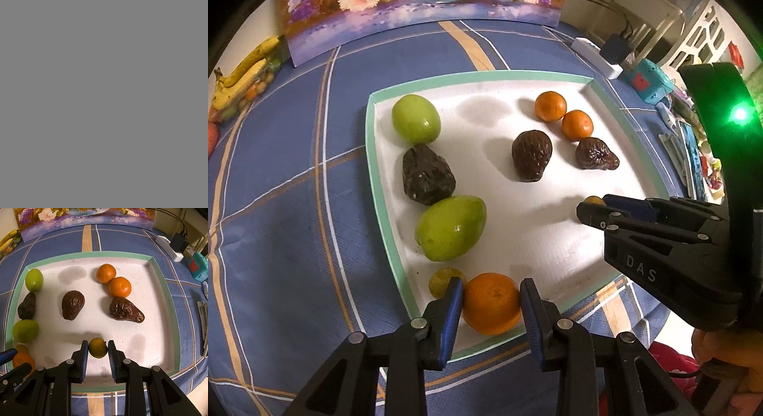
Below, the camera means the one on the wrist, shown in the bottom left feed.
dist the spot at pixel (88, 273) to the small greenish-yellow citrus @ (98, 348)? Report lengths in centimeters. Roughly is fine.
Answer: About 14 cm apart.
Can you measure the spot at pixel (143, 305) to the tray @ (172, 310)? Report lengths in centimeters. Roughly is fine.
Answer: Close to 6 cm.
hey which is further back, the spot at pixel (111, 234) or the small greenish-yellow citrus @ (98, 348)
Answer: Farther: the spot at pixel (111, 234)
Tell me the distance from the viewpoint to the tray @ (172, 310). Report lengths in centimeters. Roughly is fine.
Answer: I'd estimate 14 cm.
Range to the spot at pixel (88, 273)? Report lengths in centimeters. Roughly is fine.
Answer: It's about 18 cm away.
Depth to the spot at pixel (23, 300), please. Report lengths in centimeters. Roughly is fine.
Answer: The depth is 15 cm.
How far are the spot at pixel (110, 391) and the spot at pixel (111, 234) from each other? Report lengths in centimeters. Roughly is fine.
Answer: It comes to 37 cm.
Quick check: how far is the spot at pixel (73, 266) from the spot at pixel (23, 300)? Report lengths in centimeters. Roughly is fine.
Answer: Around 13 cm, point to point.
